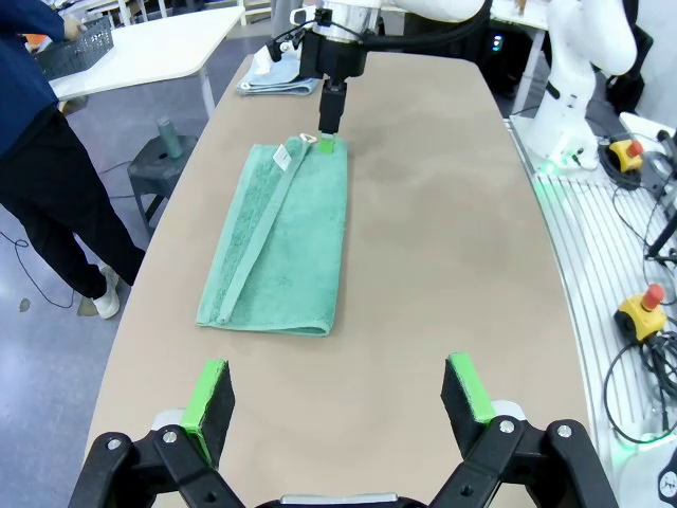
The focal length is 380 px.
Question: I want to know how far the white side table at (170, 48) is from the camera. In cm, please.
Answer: About 99.9 centimeters from the camera.

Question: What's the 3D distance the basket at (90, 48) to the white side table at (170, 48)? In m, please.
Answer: 0.314 meters or so.

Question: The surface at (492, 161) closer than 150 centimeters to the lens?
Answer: Yes

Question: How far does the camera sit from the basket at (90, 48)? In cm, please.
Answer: Approximately 95.7 centimeters.

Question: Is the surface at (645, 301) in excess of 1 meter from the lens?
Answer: No

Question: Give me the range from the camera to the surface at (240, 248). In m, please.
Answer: 0.519 meters from the camera.

